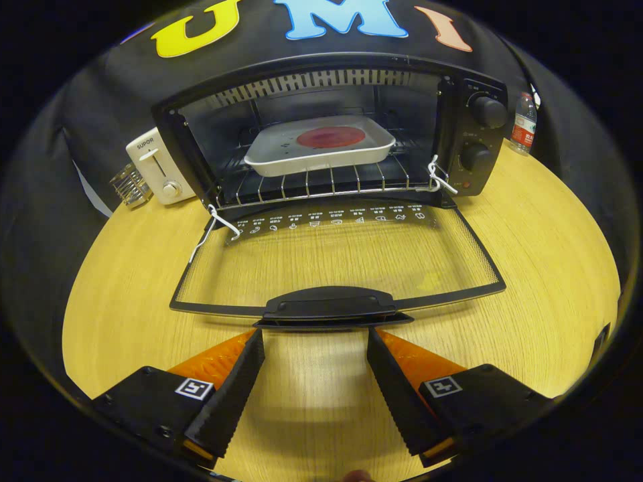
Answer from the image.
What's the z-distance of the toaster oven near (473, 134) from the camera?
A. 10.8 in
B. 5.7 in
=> B
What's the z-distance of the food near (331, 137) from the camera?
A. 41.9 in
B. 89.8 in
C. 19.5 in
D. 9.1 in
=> D
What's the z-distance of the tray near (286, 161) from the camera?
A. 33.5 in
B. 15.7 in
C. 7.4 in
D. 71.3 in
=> C
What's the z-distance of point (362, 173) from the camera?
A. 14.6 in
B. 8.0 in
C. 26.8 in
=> B
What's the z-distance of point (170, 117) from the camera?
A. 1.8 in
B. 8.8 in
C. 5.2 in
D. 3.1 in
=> C
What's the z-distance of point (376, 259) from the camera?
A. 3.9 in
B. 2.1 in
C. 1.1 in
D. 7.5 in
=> D
